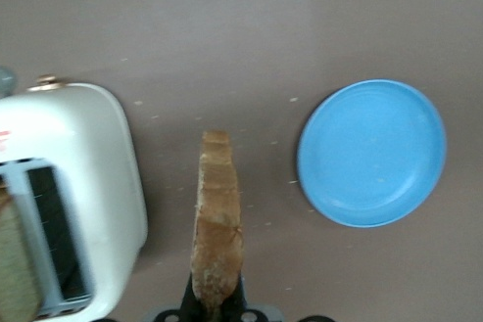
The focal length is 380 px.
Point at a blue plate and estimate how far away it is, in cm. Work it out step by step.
Position in the image: (372, 143)
Edge pixels: (298, 153), (445, 153)
Apparent span = 445 - 298 = 147 px
True span ~ 20.0 cm
Distance = focal length * true span / apparent span = 380 * 20.0 / 147 = 51.7 cm
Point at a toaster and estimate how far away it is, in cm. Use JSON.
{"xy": [53, 141], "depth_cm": 31.2}
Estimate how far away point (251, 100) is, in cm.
48.6
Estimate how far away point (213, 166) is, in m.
0.180
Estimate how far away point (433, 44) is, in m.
0.496
